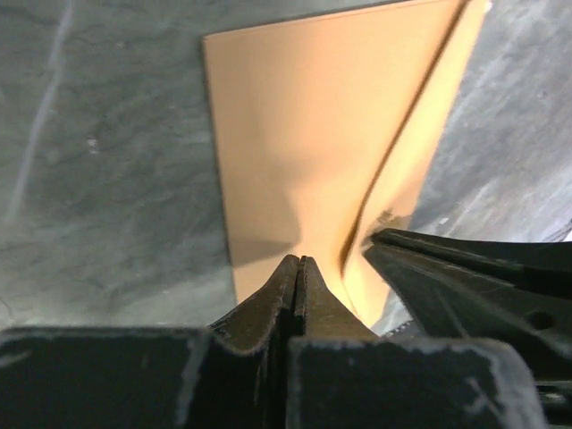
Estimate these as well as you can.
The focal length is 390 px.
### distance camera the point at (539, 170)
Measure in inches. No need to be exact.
12

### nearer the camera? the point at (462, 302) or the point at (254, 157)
point at (254, 157)

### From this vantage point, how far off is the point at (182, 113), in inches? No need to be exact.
4

